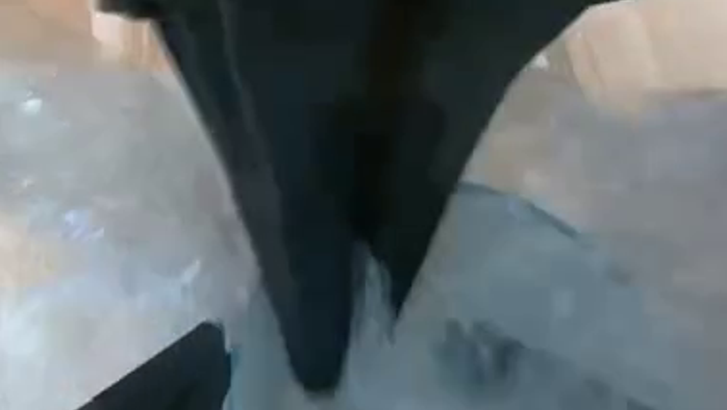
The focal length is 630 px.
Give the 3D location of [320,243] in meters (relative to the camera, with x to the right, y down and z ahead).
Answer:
(-0.008, 0.007, 0.108)

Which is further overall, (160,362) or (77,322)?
(77,322)

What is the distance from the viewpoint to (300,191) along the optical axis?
0.10m

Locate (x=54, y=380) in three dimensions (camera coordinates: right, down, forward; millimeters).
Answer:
(-108, 61, 201)

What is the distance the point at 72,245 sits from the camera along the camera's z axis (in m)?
0.22

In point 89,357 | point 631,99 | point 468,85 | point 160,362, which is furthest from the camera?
point 631,99

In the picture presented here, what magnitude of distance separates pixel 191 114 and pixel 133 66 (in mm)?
33

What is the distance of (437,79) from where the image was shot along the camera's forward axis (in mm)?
102

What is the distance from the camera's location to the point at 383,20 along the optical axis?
3.92 inches

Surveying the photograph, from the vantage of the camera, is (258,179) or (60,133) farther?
(60,133)

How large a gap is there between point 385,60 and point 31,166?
0.584 feet

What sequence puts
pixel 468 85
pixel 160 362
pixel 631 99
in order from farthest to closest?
pixel 631 99, pixel 468 85, pixel 160 362

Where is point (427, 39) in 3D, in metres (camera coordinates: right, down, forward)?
(0.009, -0.025, 0.099)

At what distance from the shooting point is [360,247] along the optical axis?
0.11m

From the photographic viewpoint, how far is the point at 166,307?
8.43 inches

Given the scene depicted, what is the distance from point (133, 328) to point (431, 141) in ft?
0.49

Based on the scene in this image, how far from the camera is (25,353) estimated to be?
0.663 feet

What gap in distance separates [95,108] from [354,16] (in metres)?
0.17

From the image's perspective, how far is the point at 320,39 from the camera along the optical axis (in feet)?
0.30

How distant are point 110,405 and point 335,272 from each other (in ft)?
0.17

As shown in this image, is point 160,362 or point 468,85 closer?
point 160,362

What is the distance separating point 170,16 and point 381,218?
0.166 ft

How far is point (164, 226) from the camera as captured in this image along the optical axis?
8.59 inches
